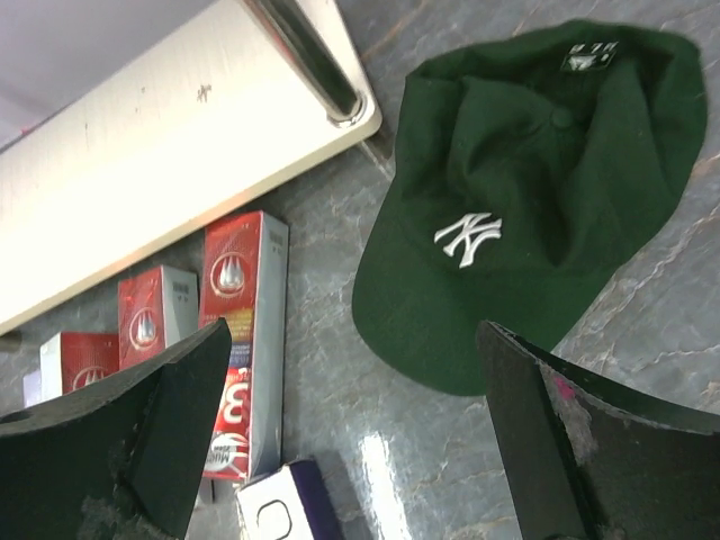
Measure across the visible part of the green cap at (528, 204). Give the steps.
Real span: about 16.0 cm
Edges: (396, 171), (652, 236)
Apparent span = sqrt((652 - 396)^2 + (236 - 171)^2) = 264 px
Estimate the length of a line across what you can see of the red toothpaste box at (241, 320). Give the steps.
Real span: about 19.4 cm
Edges: (236, 480), (246, 214)
Apparent span = sqrt((246 - 236)^2 + (480 - 214)^2) = 266 px
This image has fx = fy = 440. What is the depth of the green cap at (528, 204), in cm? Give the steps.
Depth = focal length * real span / apparent span = 440 * 16.0 / 264 = 26.7 cm
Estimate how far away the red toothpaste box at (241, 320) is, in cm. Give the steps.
Depth = focal length * real span / apparent span = 440 * 19.4 / 266 = 32.1 cm
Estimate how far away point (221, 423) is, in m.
0.315
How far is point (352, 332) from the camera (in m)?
0.335
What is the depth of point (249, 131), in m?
0.337
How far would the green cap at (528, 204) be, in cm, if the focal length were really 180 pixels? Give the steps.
Depth = focal length * real span / apparent span = 180 * 16.0 / 264 = 10.9 cm
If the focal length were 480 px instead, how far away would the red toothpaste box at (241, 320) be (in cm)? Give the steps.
Depth = focal length * real span / apparent span = 480 * 19.4 / 266 = 35.0 cm
